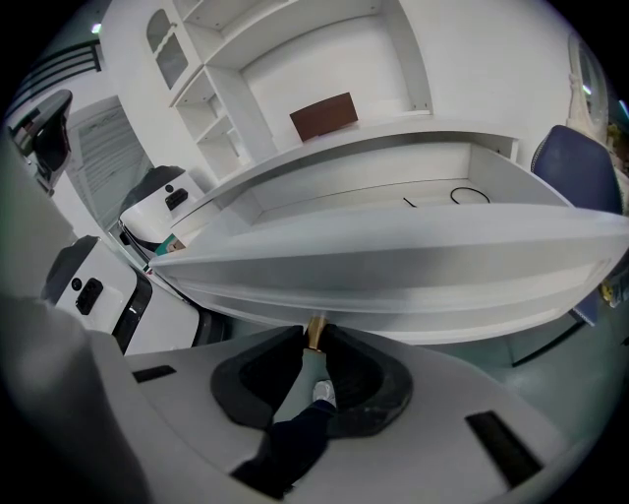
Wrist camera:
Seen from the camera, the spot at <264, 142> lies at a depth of 60.0 cm.
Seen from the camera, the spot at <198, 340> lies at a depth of 63.0 cm.
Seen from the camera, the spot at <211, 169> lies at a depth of 60.2 cm.
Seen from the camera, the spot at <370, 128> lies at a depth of 14.6 cm.
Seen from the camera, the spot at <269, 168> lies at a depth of 21.6 cm.
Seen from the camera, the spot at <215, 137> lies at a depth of 58.7 cm.
